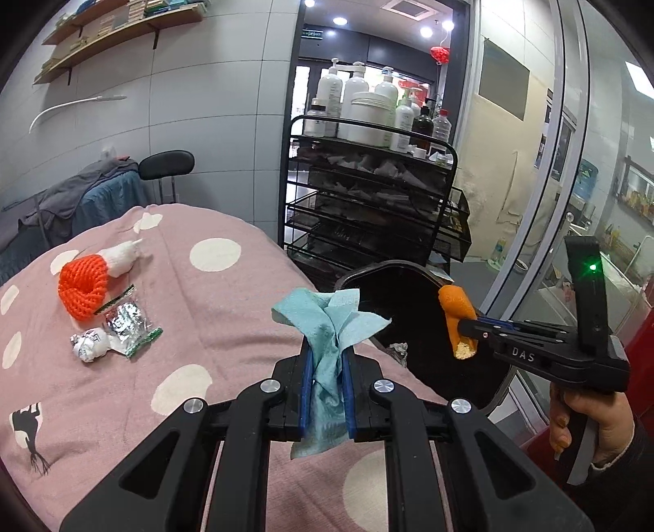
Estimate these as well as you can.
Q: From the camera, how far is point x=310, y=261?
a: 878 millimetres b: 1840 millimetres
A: a: 878 millimetres
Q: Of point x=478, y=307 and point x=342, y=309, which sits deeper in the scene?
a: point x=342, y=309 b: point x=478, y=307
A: b: point x=478, y=307
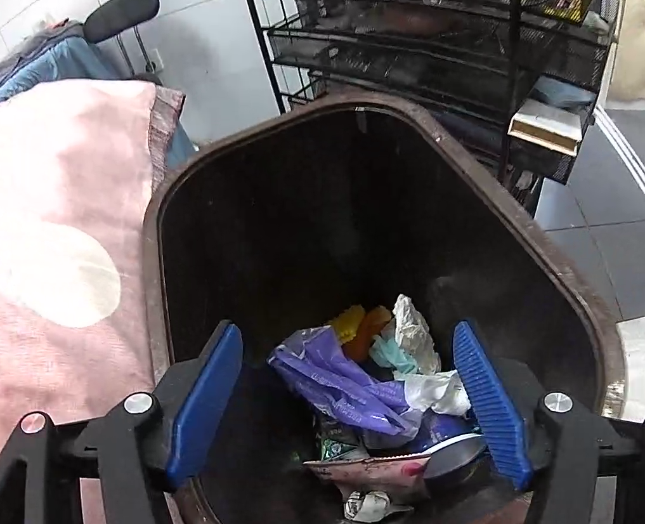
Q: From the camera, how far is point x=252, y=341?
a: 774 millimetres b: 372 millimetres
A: b: 372 millimetres
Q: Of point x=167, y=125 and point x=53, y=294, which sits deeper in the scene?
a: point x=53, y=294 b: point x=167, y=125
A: b: point x=167, y=125
